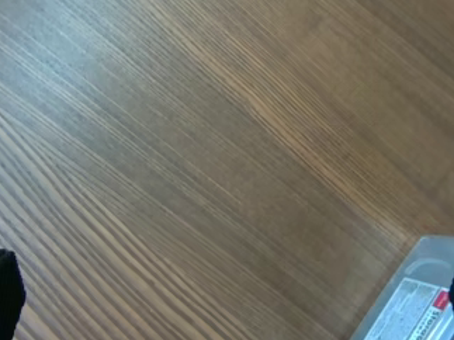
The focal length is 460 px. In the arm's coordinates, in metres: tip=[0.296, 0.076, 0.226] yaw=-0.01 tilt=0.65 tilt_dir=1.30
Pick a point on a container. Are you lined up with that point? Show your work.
Container: pixel (404, 333)
Where the gripper would land, going straight down: (176, 212)
Gap right in the image ≈ 0.139 m
Gap up in the image ≈ -0.072 m
Image right, in the arm's axes = (cos(yaw), sin(yaw)) = (cos(-0.01), sin(-0.01)) = (1.000, -0.010)
Image up, in the arm's axes = (-sin(yaw), cos(yaw)) = (0.010, 1.000)
Move = gap right · image right + gap up · image up = 0.139 · (1.000, -0.010) + (-0.072) · (0.010, 1.000) = (0.138, -0.073) m
Target = tip + move = (0.296, 0.076) + (0.138, -0.073) = (0.434, 0.003) m
Distance to move = √(0.138² + (-0.073)²) = 0.156 m
Lined up (within 0.02 m)? 0.156 ≥ 0.02, so no
